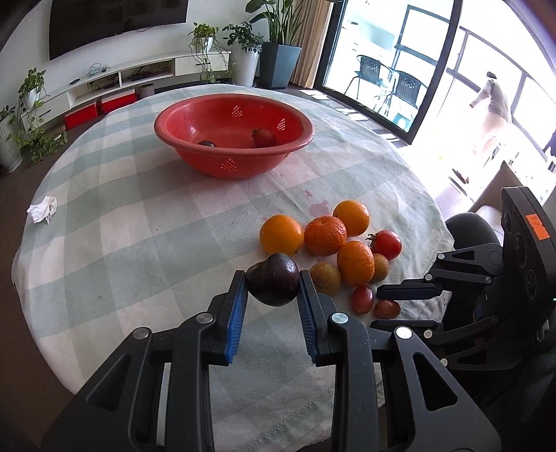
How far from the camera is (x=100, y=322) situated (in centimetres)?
11.6

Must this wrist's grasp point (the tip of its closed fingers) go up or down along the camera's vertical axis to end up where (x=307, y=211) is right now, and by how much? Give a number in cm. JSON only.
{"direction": "up", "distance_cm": 4.7}

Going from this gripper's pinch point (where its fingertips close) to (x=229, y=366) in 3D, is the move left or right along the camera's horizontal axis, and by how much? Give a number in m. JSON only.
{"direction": "left", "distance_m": 0.028}

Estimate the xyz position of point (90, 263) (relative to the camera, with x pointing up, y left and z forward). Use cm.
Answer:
(-3.7, 16.7, 14.3)

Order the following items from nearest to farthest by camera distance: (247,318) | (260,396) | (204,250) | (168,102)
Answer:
(260,396), (247,318), (204,250), (168,102)

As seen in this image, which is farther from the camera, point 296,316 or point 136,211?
point 136,211

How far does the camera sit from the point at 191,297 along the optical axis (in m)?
0.15

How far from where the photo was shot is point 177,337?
64 millimetres

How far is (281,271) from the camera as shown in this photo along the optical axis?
4.09 inches

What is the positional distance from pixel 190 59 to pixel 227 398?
82.29 inches

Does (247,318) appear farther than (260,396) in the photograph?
Yes

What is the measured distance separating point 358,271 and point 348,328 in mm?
93

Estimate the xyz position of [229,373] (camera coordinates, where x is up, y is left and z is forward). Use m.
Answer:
(-0.102, 0.028, 0.118)

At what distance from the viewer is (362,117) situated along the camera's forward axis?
1.98 m

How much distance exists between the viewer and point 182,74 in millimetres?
1446

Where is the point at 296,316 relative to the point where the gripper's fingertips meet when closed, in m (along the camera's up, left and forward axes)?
(-0.037, -0.020, 0.023)

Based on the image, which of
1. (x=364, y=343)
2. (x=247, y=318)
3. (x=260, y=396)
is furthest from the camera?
(x=247, y=318)

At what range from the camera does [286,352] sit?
13.2cm

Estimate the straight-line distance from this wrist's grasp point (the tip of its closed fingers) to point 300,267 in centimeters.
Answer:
6.0

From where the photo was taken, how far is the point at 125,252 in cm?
16.0

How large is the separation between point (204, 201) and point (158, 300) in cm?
11.1

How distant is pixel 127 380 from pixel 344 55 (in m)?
3.10

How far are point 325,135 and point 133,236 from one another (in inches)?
13.75

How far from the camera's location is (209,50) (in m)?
1.44

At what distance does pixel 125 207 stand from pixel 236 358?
184 millimetres

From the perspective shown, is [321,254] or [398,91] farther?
[398,91]

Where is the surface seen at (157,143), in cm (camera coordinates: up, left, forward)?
(12.1, 17.2, 27.6)
